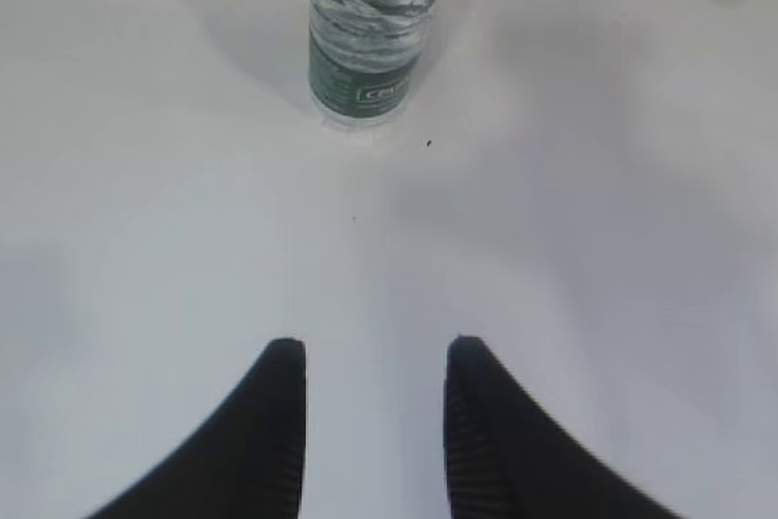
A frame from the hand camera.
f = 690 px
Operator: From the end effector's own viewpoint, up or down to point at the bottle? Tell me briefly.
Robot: I'd say up.
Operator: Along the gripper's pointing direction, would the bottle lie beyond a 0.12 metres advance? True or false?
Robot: true
